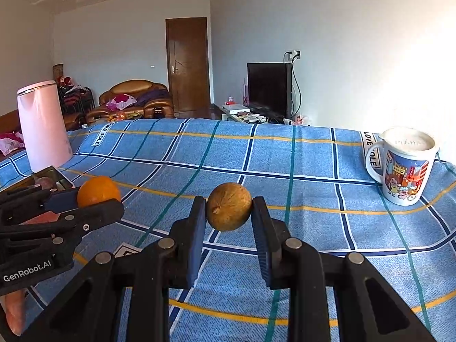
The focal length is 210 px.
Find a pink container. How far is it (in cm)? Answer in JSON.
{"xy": [48, 154], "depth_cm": 37.8}
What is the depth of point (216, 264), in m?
0.184
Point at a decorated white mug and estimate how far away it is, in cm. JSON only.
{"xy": [406, 148], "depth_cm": 20.9}
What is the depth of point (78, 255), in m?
0.174
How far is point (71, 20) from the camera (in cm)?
288.5
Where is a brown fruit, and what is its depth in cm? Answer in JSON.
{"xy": [229, 202], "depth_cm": 10.9}
